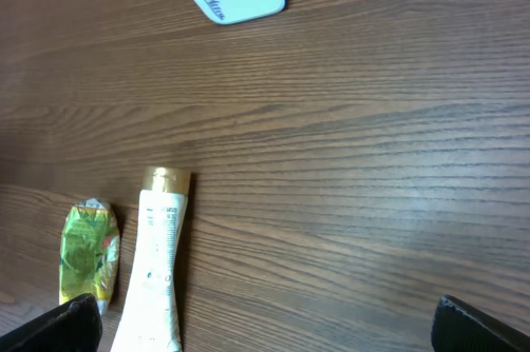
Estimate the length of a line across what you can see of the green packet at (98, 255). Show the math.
Real size: about 6.4 cm
Edge pixels: (60, 252), (119, 258)
Apparent size = sqrt((119 - 60)^2 + (258 - 252)^2) = 59 px
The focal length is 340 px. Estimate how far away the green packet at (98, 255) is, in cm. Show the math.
Depth = focal length * real size / apparent size = 340 * 6.4 / 59 = 36.9 cm
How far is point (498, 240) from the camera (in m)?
0.250
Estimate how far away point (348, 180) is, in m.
0.302
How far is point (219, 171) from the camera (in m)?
0.362
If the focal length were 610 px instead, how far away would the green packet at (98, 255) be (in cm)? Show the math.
Depth = focal length * real size / apparent size = 610 * 6.4 / 59 = 66.2 cm
